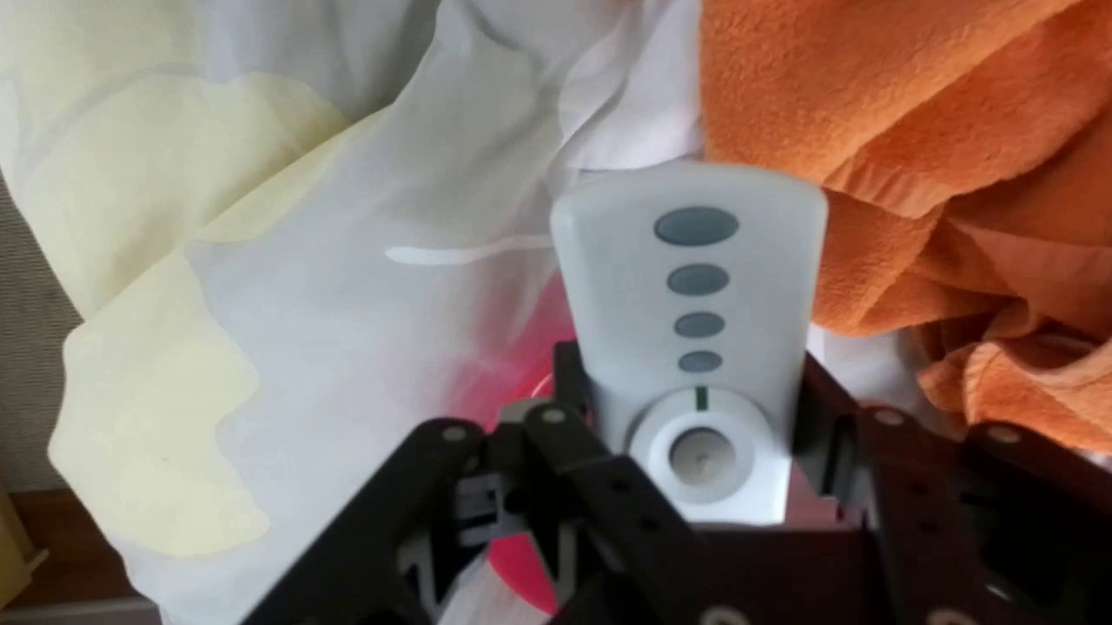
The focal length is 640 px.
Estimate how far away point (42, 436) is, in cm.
106.1
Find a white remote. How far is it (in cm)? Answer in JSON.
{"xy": [689, 237], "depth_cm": 12.4}
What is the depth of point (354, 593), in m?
0.081
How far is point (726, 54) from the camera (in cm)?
19.0
